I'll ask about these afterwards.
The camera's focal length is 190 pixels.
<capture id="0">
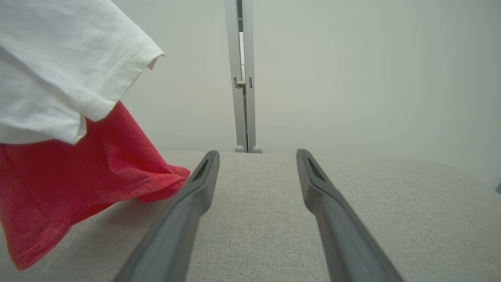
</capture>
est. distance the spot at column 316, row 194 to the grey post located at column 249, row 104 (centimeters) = 63.8
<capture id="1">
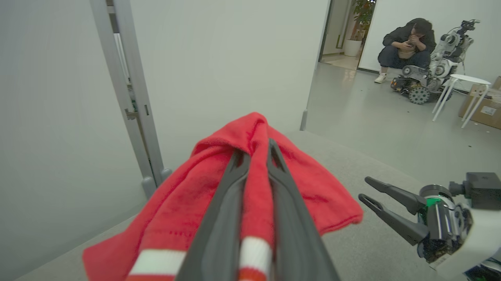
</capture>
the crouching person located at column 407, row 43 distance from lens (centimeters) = 269.8
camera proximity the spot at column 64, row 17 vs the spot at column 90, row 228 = spot at column 64, row 17
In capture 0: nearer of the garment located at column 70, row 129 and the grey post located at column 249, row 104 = garment
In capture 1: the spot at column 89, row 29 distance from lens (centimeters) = 41.8
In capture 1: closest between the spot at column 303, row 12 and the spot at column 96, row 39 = spot at column 96, row 39
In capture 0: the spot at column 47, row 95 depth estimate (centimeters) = 11.9
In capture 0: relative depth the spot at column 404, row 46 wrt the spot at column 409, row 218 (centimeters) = 28.3
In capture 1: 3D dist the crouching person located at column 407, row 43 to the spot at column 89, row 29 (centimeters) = 368.9
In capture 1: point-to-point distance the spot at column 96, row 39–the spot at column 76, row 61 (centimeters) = 6.8
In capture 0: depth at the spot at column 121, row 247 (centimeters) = 23.3
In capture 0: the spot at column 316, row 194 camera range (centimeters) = 8.0
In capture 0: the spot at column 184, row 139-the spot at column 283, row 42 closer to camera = spot at column 283, row 42
